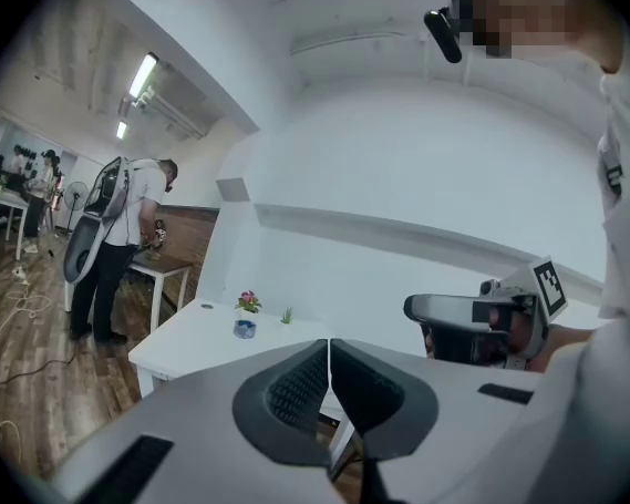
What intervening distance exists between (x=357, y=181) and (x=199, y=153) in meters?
2.732

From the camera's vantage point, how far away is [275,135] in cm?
137.0

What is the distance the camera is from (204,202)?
5.889ft

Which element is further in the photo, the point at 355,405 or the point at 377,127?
the point at 377,127

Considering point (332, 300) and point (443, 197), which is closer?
point (443, 197)

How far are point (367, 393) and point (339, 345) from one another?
0.107ft

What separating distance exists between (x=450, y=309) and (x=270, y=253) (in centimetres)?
134.5

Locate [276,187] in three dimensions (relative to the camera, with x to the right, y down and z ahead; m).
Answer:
(-0.312, -0.513, 1.289)

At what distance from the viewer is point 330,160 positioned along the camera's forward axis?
115.1 centimetres

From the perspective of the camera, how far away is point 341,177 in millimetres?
1082

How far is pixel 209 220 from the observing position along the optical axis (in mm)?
1889

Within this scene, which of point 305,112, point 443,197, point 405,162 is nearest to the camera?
point 443,197

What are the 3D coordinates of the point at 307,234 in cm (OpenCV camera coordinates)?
(-6.0, -13.6, 127.0)

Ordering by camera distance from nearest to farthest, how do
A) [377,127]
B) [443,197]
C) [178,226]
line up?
[443,197]
[377,127]
[178,226]

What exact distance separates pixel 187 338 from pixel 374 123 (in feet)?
5.586

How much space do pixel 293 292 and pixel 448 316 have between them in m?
1.162

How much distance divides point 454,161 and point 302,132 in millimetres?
1240

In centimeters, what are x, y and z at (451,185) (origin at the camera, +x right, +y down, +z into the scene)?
(81.1, -41.6, 79.3)

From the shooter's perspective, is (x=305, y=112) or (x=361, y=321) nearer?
(x=361, y=321)

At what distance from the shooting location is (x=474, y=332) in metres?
0.099

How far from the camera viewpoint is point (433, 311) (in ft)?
0.389

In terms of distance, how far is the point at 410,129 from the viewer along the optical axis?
96.7 centimetres

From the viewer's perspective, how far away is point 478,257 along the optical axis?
30.45 inches
